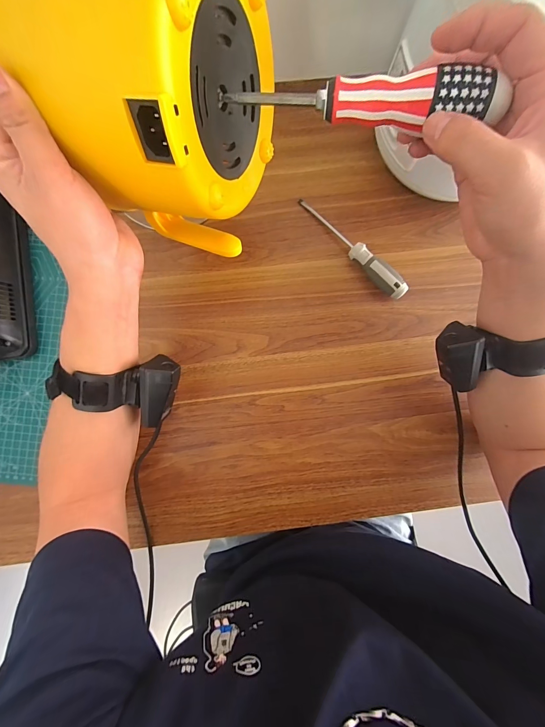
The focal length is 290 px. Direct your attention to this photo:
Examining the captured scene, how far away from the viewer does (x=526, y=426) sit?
0.280 meters

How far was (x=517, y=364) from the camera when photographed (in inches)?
9.92

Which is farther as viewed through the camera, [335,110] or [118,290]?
[118,290]

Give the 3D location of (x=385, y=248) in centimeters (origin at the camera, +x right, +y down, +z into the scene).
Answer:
(15.3, -15.6, 39.4)

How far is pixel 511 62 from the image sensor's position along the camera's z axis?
0.557 ft

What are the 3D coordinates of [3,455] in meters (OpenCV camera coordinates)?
(-0.343, 0.117, 0.369)

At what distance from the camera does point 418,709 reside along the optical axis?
6.32 inches

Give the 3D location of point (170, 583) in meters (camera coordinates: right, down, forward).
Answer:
(-0.215, 0.465, 0.613)

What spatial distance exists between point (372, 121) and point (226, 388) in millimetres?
298

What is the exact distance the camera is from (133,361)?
0.282 m

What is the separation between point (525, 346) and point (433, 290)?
182 mm

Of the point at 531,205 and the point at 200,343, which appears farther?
the point at 200,343

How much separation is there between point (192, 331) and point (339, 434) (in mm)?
235

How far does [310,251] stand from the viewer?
0.390 metres

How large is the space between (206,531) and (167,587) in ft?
1.226

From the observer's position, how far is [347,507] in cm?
37.3

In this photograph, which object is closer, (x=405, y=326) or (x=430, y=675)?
(x=430, y=675)

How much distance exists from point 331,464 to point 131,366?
10.47 inches

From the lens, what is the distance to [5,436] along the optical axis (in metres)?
0.369

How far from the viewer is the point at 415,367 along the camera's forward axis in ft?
1.266

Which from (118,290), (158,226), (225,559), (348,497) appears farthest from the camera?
(225,559)

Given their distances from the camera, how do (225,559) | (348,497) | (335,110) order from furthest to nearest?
(225,559) > (348,497) > (335,110)

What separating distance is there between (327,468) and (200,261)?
320mm
